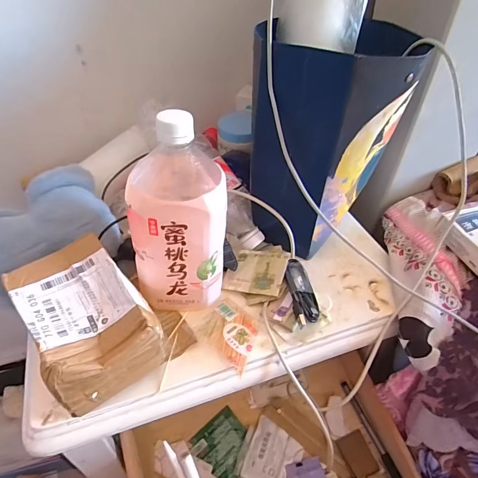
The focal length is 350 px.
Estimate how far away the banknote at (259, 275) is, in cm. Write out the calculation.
Edge pixels: (224, 273), (285, 273)
Real size ≈ 7.2 cm
Size in pixels = 285 - 224 = 61 px
Distance = focal length × real size / size in pixels = 350 × 7.2 / 61 = 41.3 cm
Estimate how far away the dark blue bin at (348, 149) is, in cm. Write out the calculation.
Edge pixels: (276, 18), (276, 245)
Real size ≈ 26.3 cm
Size in pixels = 245 - 18 = 227 px
Distance = focal length × real size / size in pixels = 350 × 26.3 / 227 = 40.6 cm
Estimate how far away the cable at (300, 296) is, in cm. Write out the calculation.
Edge pixels: (292, 258), (309, 323)
Real size ≈ 7.5 cm
Size in pixels = √((309 - 292)² + (323 - 258)²) = 67 px
Distance = focal length × real size / size in pixels = 350 × 7.5 / 67 = 39.2 cm
